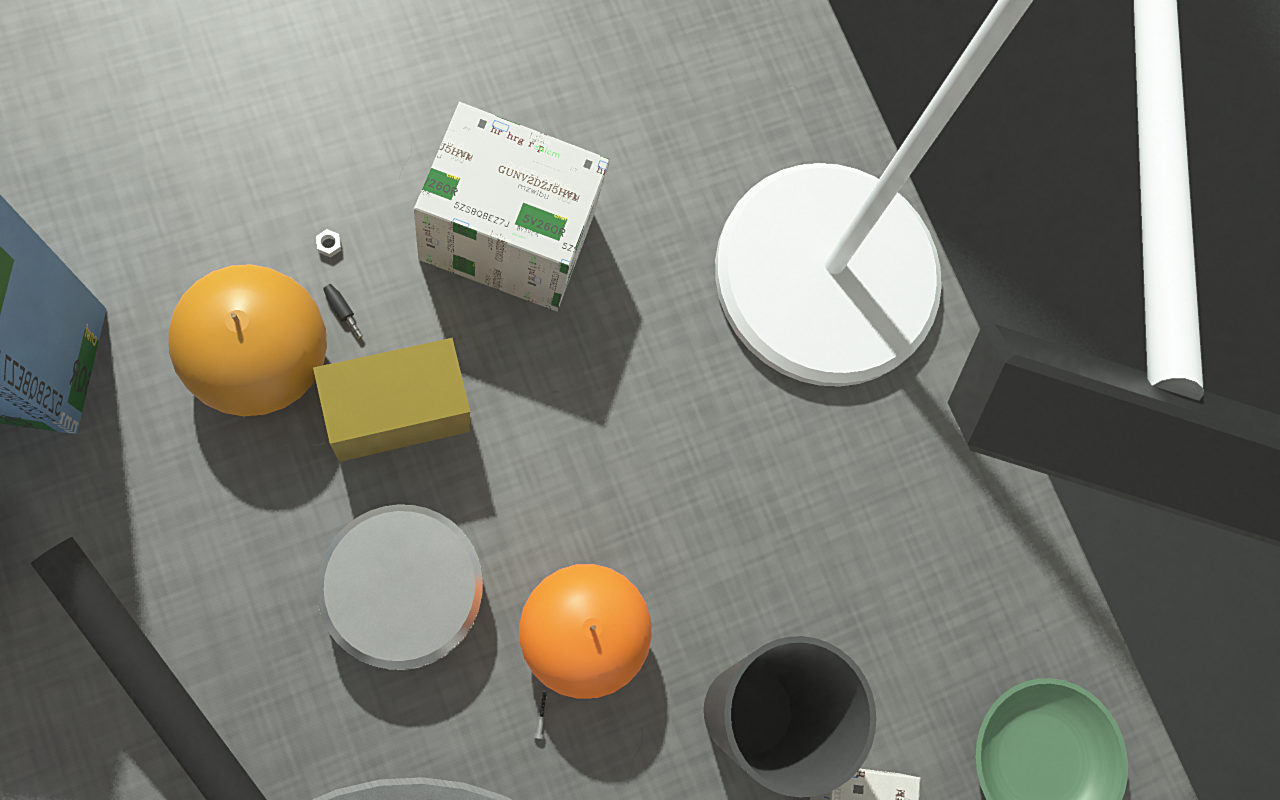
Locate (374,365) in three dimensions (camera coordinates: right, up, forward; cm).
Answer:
(-13.8, 1.8, 64.2)

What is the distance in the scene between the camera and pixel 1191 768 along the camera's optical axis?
1.55 m

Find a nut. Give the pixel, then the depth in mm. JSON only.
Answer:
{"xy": [325, 236], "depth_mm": 704}

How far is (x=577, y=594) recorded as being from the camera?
62.4cm

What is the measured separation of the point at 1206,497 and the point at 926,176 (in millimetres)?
1457

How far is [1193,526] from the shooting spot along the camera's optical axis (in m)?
1.62

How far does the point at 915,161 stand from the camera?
0.62 meters

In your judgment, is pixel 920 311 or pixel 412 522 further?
pixel 920 311

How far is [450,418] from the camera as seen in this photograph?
64.7 centimetres

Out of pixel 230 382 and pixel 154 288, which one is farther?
pixel 154 288

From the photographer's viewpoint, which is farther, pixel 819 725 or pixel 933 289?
pixel 933 289

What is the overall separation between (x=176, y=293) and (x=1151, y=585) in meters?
1.32

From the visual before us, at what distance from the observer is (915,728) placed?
2.277 ft

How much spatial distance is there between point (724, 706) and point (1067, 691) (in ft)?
0.77

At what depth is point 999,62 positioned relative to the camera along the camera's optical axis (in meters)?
1.74

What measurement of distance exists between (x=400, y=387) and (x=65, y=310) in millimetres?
170

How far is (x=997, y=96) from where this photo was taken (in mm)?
1724

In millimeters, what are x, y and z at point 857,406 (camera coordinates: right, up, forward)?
(129, -4, 732)

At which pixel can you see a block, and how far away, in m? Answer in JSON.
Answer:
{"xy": [393, 399], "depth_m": 0.639}
